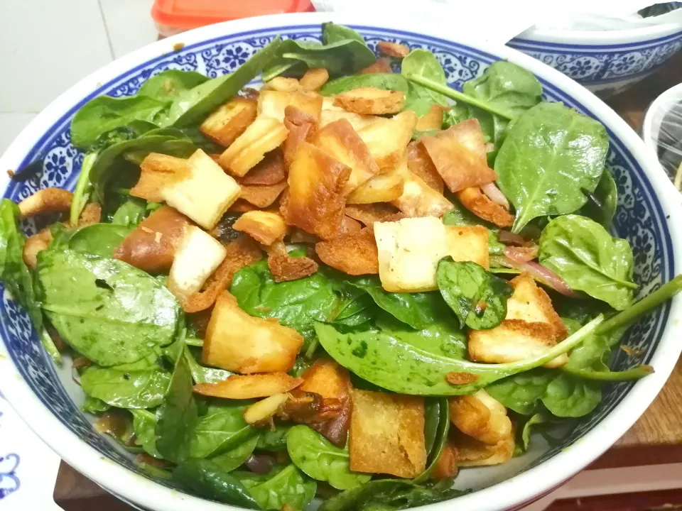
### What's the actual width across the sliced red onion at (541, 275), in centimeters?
I'd say 0.6 cm.

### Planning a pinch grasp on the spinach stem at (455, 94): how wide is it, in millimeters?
4 mm, roughly.

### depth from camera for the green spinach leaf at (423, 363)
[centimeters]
26.6 cm or so.

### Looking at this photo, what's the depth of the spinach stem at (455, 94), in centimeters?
Roughly 34.4 cm.

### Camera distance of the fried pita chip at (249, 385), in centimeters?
26.6 cm.

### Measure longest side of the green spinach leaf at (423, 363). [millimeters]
Roughly 90 mm.

